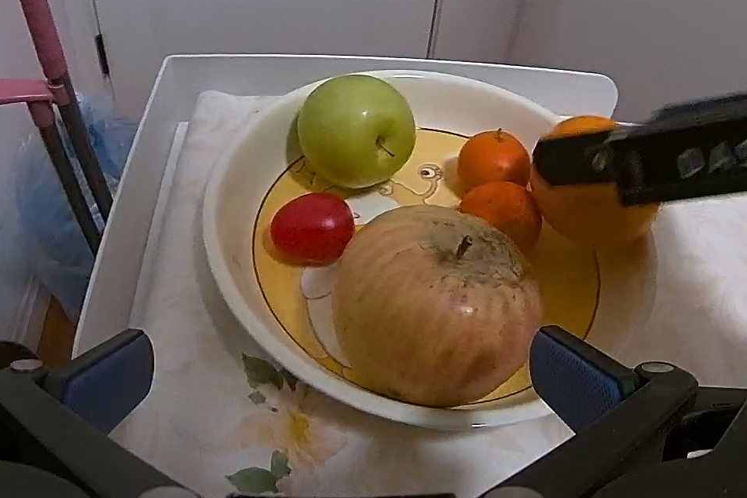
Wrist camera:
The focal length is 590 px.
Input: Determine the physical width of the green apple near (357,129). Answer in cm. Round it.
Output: It's about 5 cm across.
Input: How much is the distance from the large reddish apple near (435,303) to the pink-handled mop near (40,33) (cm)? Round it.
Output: Estimated: 36 cm.
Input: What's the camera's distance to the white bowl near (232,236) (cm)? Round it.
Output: Roughly 24 cm from the viewpoint.
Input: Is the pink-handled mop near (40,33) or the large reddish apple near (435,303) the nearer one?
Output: I'd say the large reddish apple.
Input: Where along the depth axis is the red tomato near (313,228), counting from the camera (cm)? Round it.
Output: Around 24 cm.
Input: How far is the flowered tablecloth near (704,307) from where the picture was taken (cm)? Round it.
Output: The camera is 25 cm from the flowered tablecloth near (704,307).
